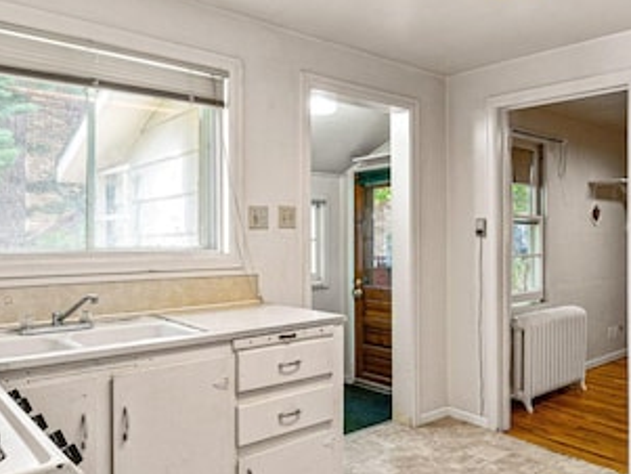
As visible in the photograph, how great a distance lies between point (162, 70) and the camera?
2.58m

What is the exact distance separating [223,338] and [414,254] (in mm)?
1911

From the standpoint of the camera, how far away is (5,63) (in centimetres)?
217

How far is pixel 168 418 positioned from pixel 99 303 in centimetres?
69

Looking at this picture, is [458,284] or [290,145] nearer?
[290,145]

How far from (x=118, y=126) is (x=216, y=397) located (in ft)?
4.30

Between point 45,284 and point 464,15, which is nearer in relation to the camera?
point 45,284

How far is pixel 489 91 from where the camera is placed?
3619 millimetres

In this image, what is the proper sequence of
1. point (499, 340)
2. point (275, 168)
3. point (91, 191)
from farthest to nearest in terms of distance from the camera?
point (499, 340) > point (275, 168) > point (91, 191)

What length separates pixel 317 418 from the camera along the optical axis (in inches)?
89.6

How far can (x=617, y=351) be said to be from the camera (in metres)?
5.57

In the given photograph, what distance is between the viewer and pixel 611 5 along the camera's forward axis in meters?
2.64

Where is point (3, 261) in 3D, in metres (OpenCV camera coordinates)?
(-1.18, 0.09, 2.12)

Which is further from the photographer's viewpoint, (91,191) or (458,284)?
(458,284)

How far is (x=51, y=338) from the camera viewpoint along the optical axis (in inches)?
77.9

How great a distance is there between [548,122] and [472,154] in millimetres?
1540

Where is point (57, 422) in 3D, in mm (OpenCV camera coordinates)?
(-753, 544, 1627)

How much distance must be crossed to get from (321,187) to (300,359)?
2.81 meters

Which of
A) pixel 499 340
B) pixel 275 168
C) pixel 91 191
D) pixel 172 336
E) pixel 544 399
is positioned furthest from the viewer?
pixel 544 399

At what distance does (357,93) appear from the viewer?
333cm

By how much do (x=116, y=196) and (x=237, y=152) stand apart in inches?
24.0

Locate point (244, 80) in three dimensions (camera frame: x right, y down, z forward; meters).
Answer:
(-0.35, -0.77, 2.80)

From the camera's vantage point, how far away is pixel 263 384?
2.10 m
